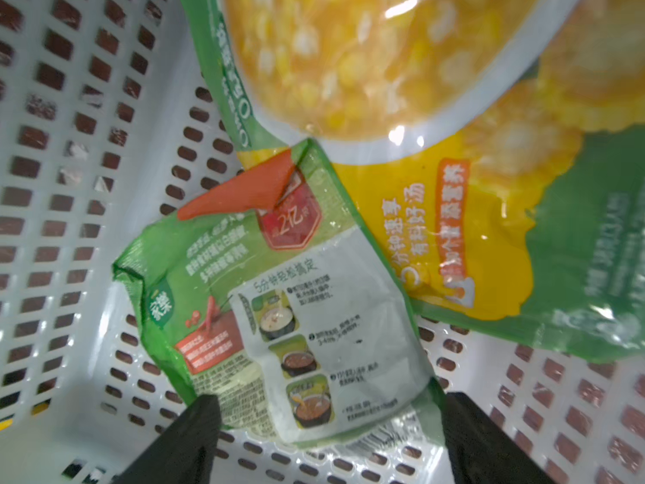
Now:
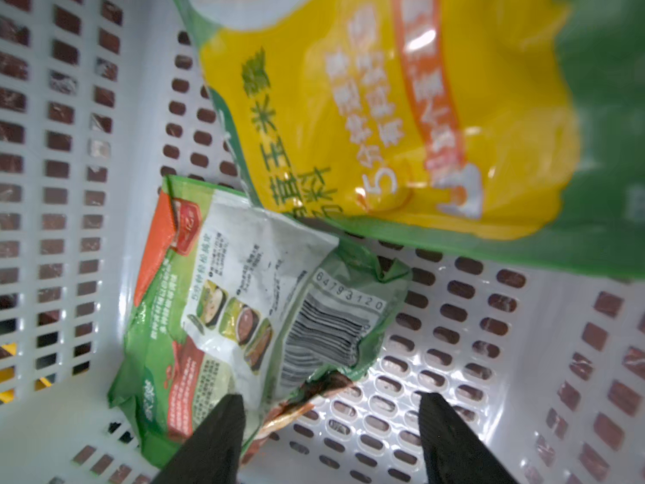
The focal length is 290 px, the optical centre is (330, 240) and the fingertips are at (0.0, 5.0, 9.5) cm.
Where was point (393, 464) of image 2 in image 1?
[360, 483]
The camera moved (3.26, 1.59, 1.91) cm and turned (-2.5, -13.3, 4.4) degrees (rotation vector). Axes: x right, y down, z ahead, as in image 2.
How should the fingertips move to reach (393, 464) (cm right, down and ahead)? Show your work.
Same point in image 1: (360, 483)
Lens distortion: small
Without the rotation = (360, 483) rotated by (2.5, 13.3, -4.4) degrees = (448, 470)
Parallax in x = 448 - 393 = 55 px
Pixels from centre = 448 - 330 = 118 px
Depth = (focal length · move right - pixels from centre · move ahead) / parallax = (290 · 3.26 - 118 · 1.91) / 55 = (945.4 - 225.38) / 55 = 720.02 / 55 = 13.1 cm
Right of the camera ≈ 2.9 cm
Down from the camera ≈ 9.5 cm
Offset = (right, down, depth) - fingertips = (2.9, 9.5, 13.1) - (0.0, 5.0, 9.5) = (2.9, 4.5, 3.6) cm
If I closed now, would that point be between the fingertips? no
